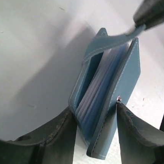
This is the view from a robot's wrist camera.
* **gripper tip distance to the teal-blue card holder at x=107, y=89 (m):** 0.028
